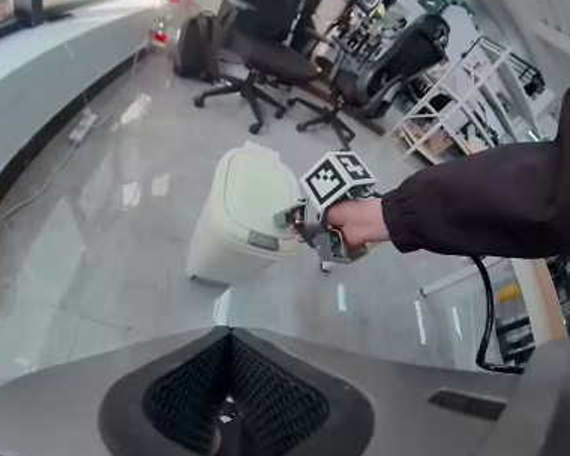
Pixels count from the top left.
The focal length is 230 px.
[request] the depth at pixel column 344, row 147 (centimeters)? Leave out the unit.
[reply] 170.8
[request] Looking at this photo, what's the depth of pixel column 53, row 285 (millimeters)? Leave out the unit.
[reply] 430
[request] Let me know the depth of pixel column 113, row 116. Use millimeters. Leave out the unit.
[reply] 797
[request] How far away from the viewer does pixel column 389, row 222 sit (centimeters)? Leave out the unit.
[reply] 32.4
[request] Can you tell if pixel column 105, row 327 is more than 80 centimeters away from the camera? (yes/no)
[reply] no
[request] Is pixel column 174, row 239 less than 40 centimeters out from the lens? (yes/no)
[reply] no
